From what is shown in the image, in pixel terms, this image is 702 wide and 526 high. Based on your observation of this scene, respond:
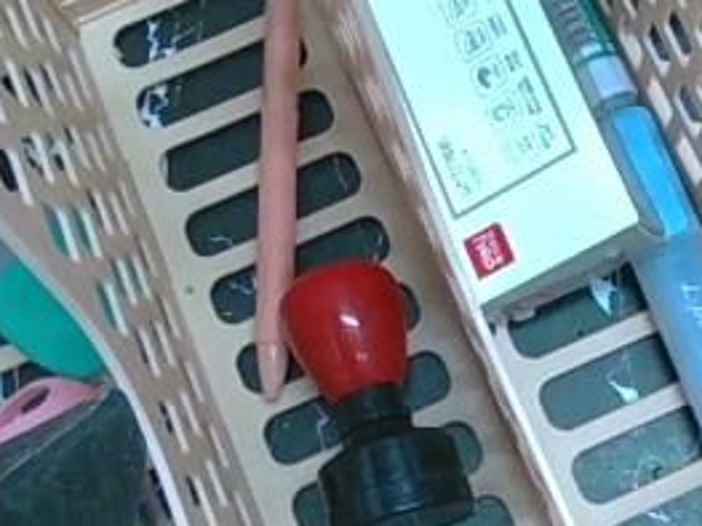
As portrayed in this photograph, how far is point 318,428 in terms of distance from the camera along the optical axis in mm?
351

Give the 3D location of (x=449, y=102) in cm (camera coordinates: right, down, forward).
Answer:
(2.9, -4.5, 32.8)

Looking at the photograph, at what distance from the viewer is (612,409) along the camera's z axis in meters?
0.34

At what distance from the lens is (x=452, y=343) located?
350 millimetres

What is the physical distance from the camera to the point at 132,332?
29.4cm

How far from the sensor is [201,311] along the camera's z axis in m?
0.37

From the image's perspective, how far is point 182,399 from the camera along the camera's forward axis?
1.035 feet

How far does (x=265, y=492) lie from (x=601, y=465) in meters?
0.10

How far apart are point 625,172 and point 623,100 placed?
0.139 ft

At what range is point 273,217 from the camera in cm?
36.0

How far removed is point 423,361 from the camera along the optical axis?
0.35 meters

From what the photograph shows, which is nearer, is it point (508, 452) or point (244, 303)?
point (508, 452)

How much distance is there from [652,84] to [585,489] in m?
0.12

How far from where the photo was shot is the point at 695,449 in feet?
1.09

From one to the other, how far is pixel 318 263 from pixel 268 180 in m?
0.03

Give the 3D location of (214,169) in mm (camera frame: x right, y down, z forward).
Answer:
(-42, -30, 379)

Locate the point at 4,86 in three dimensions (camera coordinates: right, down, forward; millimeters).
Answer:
(-79, -40, 278)

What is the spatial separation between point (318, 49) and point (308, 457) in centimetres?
13.2

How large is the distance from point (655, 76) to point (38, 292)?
0.19m
